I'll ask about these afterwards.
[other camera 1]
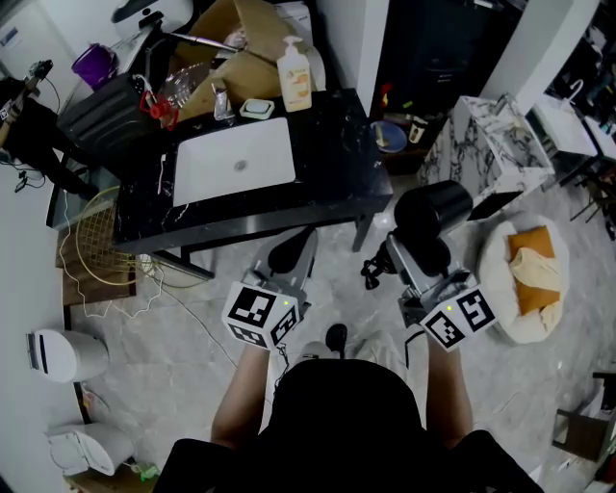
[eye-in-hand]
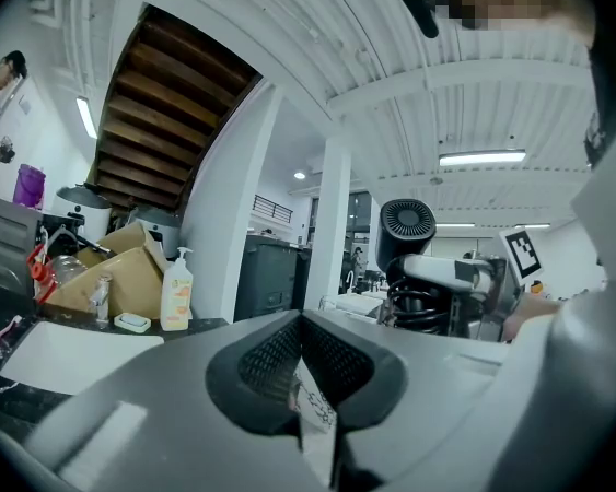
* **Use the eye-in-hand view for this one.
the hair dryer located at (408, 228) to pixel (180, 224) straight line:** 182.9cm
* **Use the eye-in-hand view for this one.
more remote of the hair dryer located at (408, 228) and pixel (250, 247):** Pixel (250, 247)
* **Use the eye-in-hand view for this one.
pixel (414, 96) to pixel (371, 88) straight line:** 48.9cm
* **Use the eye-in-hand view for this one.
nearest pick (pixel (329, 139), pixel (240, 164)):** Pixel (240, 164)
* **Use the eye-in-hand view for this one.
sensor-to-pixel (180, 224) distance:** 136.9cm
